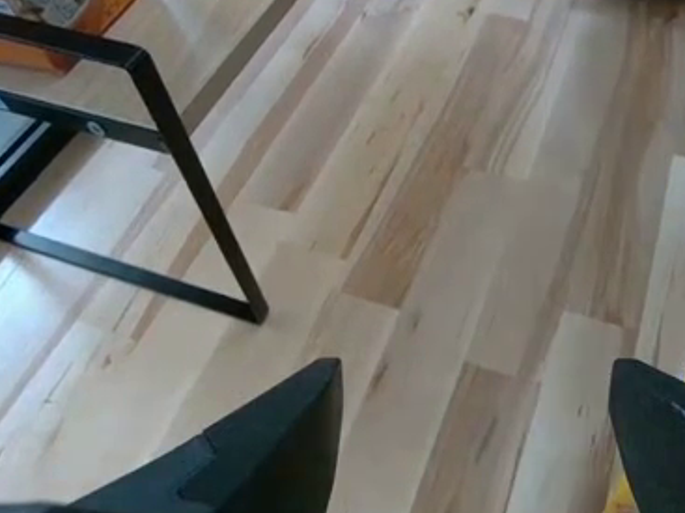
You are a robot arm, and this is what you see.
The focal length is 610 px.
From the camera's point of view, is the spot at (81,461) more than 200 millimetres away?
Options: Yes | No
Yes
Does the spot at (4,146) lie beyond 200 millimetres of the camera?
Options: No | Yes
Yes
Find the depth of the spot at (650,325).
Options: 321 millimetres | 150 millimetres
321 millimetres
Compare the depth of the spot at (191,226) and the spot at (493,444). Which is farther?
Options: the spot at (191,226) | the spot at (493,444)
the spot at (191,226)
dist the spot at (81,461) to the spot at (191,226)?
Options: 88 millimetres | 50 millimetres | 28 millimetres | 154 millimetres
154 millimetres
What distance separates the spot at (650,325) from the spot at (53,45)?
Options: 161 millimetres | 308 millimetres
308 millimetres
